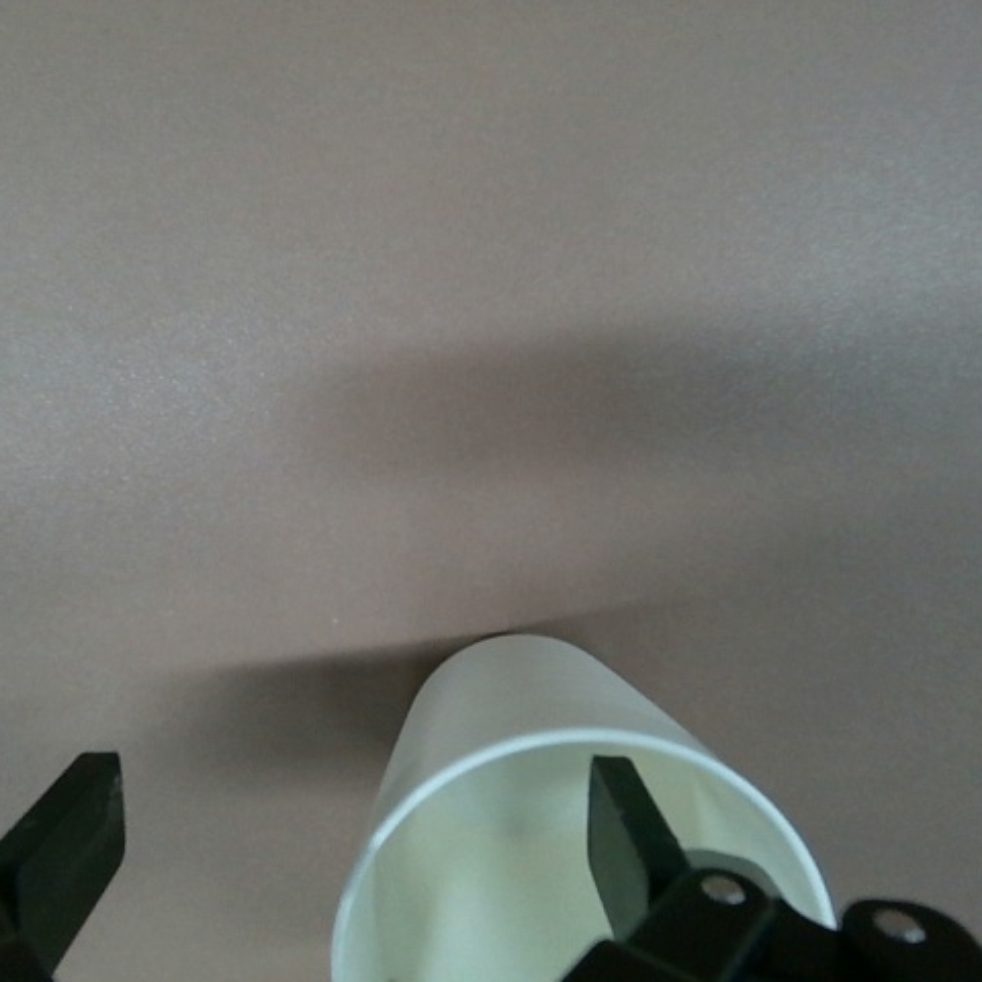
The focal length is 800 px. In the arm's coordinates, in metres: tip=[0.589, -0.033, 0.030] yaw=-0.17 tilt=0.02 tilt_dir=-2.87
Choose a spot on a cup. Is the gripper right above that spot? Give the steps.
Cup: pixel (532, 770)
Going straight down, the gripper lands at: (355, 799)
Error right in the image ≈ 0.042 m
Error up in the image ≈ -0.011 m (measured in the arm's xy plane; from this camera angle, the point appears above the landing spot)
Image right, in the arm's axes = (cos(yaw), sin(yaw)) = (cos(-0.17), sin(-0.17)) = (0.986, -0.169)
Image up, in the arm's axes = (-sin(yaw), cos(yaw)) = (0.169, 0.986)
Move = error right · image right + error up · image up = 0.042 · (0.986, -0.169) + (-0.011) · (0.169, 0.986) = (0.040, -0.018) m
Goal = tip + move = (0.589, -0.033) + (0.040, -0.018) = (0.629, -0.051) m
Length of the move = √(0.040² + (-0.018)²) = 0.044 m
Lined up (within 0.02 m)? 0.044 ≥ 0.02, so no
